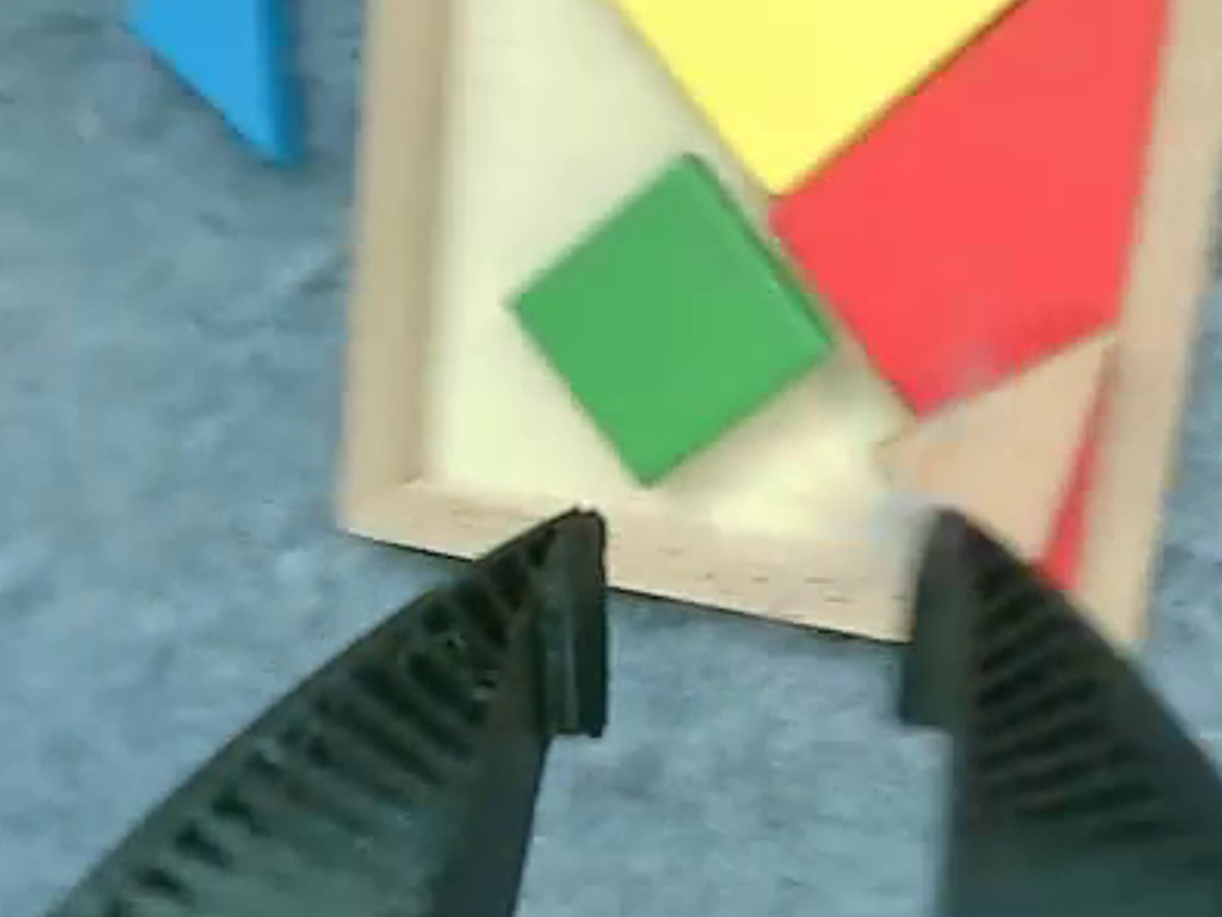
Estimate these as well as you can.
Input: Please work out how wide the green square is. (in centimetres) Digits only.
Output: 3.7
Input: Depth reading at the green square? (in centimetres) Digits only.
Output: 19.7
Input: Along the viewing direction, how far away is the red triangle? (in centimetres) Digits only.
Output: 18.3
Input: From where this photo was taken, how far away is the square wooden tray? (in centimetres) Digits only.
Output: 20.8
